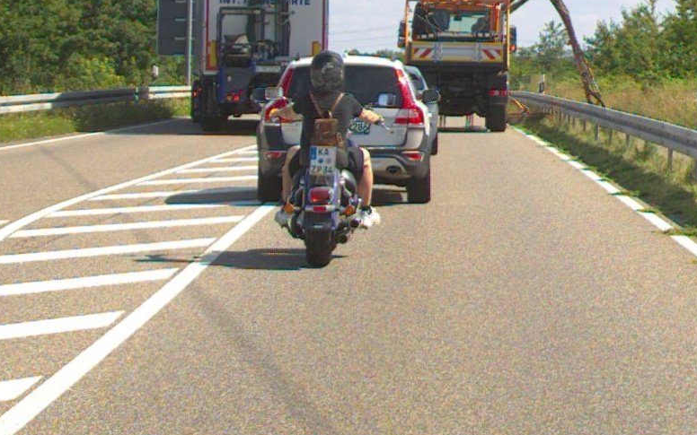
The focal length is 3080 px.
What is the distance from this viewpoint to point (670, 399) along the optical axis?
13.9 meters

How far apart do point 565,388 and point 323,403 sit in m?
1.28

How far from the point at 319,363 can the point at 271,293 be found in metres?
4.37

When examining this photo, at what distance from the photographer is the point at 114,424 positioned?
12859 mm

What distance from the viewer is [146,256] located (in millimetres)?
23317

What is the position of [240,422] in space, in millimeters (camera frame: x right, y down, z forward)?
(-452, 855, 13013)

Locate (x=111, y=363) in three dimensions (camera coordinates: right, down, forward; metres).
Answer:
(-1.17, 0.71, 15.31)

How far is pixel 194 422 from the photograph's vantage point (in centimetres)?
1300

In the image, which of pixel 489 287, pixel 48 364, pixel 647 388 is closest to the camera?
pixel 647 388

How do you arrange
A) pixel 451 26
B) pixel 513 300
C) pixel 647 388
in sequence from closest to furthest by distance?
pixel 647 388 → pixel 513 300 → pixel 451 26

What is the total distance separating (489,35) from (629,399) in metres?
52.5

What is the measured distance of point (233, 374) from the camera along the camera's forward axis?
15.0 meters

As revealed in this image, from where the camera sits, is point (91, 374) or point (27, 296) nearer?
point (91, 374)

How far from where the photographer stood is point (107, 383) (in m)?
14.6

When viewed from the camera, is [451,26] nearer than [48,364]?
No

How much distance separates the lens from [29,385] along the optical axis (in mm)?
14266

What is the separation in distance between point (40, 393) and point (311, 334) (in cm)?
330

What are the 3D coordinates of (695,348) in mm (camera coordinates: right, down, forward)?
(1840, 691, 16310)

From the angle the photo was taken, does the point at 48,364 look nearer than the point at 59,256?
Yes

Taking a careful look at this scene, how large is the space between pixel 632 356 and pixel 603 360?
0.26m

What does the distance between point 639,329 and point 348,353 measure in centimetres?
212

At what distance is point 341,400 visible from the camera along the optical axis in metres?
13.8

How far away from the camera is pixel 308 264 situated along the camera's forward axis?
74.0 ft
